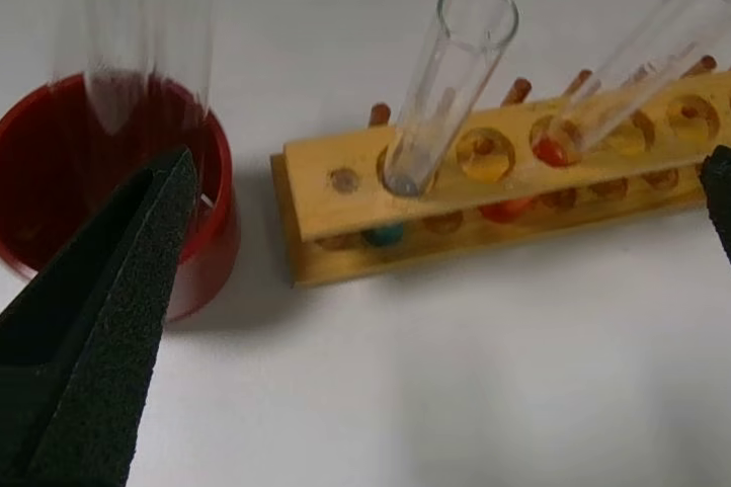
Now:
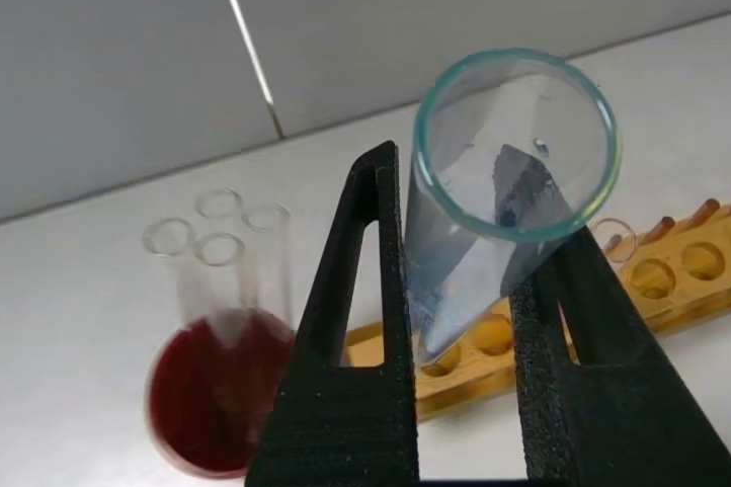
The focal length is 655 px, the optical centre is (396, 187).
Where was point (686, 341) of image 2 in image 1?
[687, 226]
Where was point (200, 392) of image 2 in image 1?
[64, 193]
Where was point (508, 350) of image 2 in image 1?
[502, 180]
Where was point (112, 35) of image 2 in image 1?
out of view
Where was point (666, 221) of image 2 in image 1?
[711, 57]
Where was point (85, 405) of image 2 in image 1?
out of view
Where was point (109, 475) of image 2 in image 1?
out of view
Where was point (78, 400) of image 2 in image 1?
out of view
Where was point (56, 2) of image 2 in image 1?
out of view
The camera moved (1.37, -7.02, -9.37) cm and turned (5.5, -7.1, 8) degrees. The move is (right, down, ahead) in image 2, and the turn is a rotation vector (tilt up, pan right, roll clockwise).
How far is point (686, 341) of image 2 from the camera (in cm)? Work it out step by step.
Match in image 1: (687, 226)
Lens distortion: small
With the camera's turn undone = (687, 226) rotated by (-5.5, 7.1, -8) degrees = (800, 244)
Shift in x = 800 − 686 = 114 px
Pixels from centre = 800 − 396 = 404 px
Depth = (focal length × move right − pixels from centre × move ahead) / shift = (655 × 1.37 − 404 × (-9.37)) / 114 = (897.35 − (-3785.48)) / 114 = 4682.83 / 114 = 41.1 cm
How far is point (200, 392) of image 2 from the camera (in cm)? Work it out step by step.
Match in image 1: (64, 193)
Lens distortion: small
With the camera's turn undone = (64, 193) rotated by (-5.5, 7.1, -8) degrees = (166, 293)
Shift in y = 293 − 392 = -99 px
Pixels from centre = 293 − 187 = 106 px
Depth = (focal length × move down − pixels from centre × move ahead) / shift = (655 × (-7.02) − 106 × (-9.37)) / (-99) = (-4598.1 − (-993.22)) / (-99) = -3604.88 / (-99) = 36.4 cm
